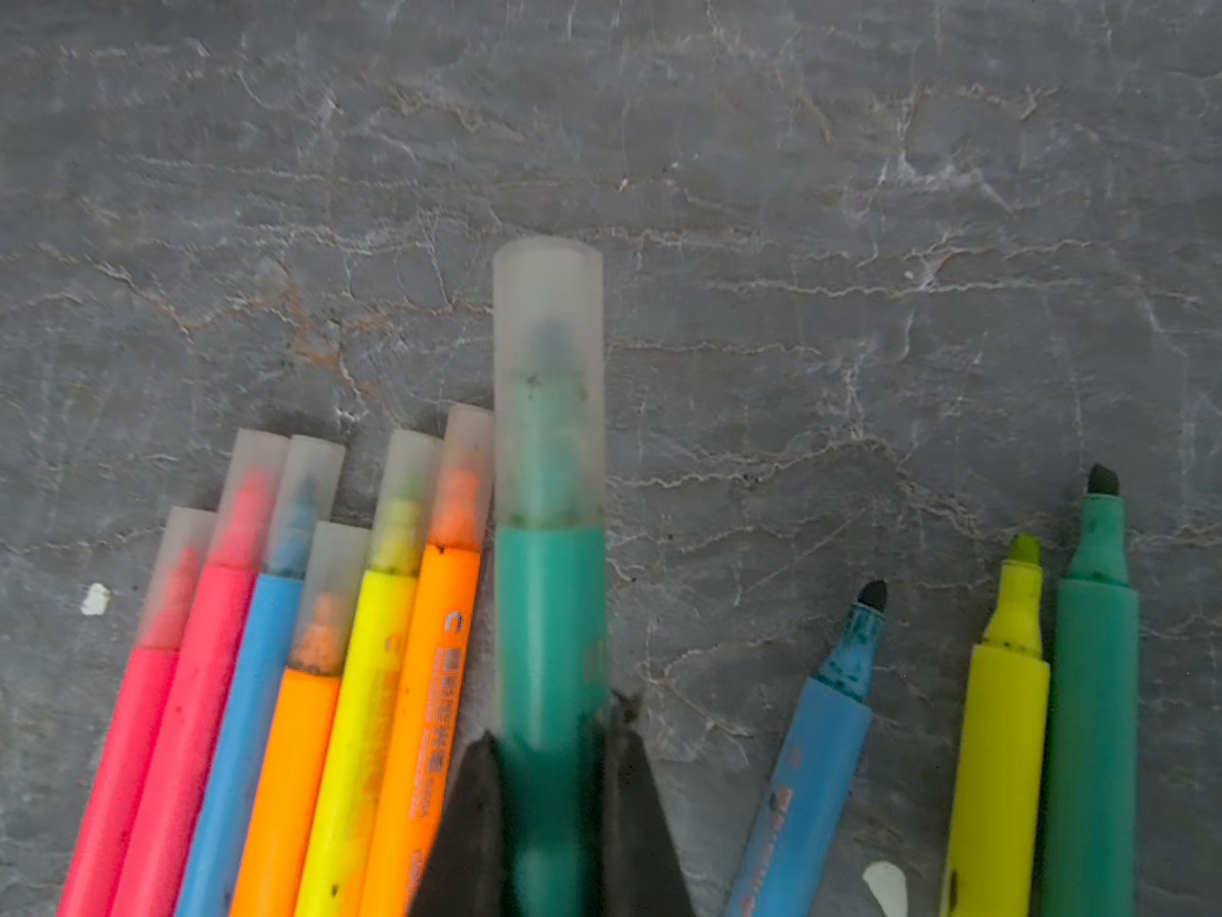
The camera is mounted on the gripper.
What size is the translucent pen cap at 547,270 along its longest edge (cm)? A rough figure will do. Maybe 4 centimeters.
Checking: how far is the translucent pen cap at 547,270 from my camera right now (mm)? It's 93 millimeters away.
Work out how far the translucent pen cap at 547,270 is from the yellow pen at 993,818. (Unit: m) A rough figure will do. I get 0.15 meters.
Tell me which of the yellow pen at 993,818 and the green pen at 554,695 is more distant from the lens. That's the yellow pen.
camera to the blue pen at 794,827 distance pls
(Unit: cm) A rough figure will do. 15 centimeters, roughly.
